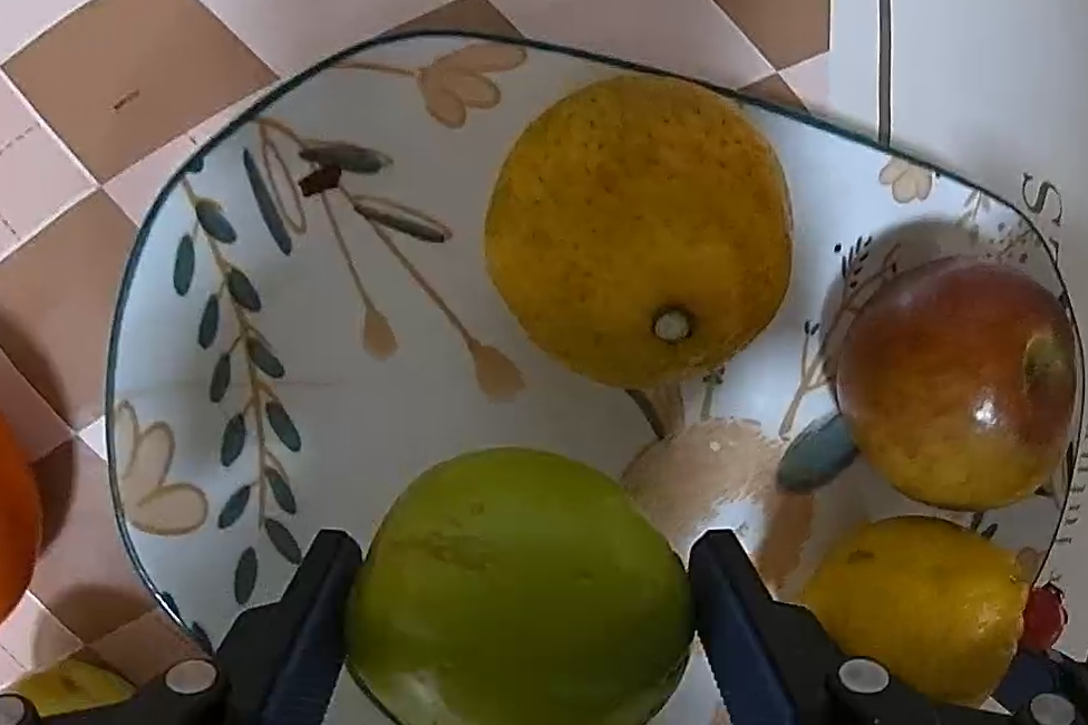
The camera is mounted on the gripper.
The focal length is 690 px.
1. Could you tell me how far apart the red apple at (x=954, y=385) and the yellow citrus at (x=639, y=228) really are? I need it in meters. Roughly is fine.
I'd say 0.08m.
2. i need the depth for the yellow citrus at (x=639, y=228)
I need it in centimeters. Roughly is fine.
10cm, roughly.
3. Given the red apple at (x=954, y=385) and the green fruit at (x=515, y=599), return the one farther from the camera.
The more distant is the red apple.
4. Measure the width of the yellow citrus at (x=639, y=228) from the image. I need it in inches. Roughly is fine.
It measures about 2in.
